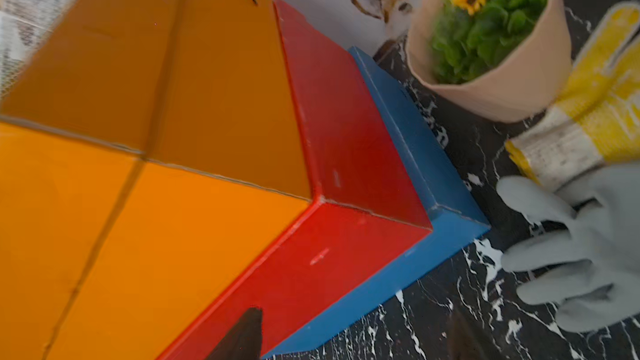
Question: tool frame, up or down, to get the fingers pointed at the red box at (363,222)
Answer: Down

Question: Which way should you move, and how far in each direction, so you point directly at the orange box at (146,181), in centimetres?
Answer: Left by 8.4 centimeters, up by 2.4 centimeters

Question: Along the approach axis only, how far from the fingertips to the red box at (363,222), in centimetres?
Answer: 9.2 centimeters

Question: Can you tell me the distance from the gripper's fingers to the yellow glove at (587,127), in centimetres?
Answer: 27.6 centimeters

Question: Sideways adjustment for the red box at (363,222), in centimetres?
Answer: Right by 0.4 centimeters

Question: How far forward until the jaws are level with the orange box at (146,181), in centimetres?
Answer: 3.8 centimeters

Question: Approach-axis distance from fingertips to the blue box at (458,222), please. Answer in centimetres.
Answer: 16.3 centimeters

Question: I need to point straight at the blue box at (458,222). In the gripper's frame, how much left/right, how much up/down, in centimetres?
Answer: Right by 9.6 centimeters, down by 9.5 centimeters

